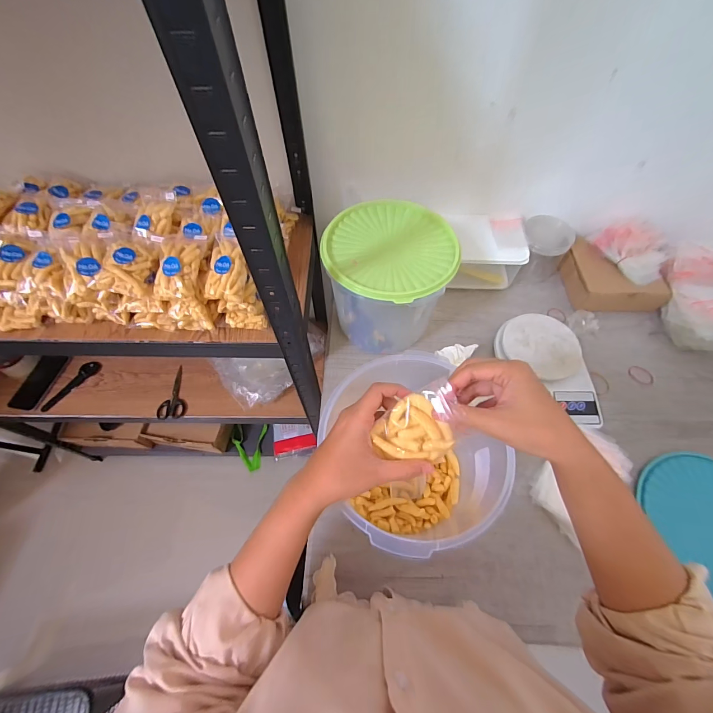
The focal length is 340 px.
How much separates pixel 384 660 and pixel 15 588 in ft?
5.151

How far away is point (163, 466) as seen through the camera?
1428mm

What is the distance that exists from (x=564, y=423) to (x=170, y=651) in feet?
1.175

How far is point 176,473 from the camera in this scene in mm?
1444

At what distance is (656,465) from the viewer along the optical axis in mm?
532

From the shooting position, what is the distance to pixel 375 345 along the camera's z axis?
2.105 feet

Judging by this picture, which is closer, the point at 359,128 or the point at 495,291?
the point at 359,128

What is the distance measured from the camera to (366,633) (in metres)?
0.275

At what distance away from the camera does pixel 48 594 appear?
117.4cm

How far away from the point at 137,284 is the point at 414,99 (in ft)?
1.713

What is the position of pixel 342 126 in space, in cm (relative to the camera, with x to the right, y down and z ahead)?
(-2.4, -38.6, 56.8)

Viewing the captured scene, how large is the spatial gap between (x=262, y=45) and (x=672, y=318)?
82.2 centimetres

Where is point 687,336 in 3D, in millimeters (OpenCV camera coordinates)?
(607, -36, 622)

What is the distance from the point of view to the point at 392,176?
0.632m

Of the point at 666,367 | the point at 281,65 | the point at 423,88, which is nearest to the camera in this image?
the point at 281,65

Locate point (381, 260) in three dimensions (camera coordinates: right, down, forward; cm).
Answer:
(3.9, -14.7, 52.0)

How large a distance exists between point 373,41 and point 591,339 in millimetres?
631

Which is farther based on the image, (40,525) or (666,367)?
(40,525)

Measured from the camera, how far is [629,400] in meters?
0.593

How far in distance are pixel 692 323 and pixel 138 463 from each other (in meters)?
1.762

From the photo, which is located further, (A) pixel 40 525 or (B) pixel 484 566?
(A) pixel 40 525

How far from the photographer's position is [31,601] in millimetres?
1147

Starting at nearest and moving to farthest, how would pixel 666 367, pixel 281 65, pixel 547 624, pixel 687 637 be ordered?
1. pixel 687 637
2. pixel 547 624
3. pixel 281 65
4. pixel 666 367
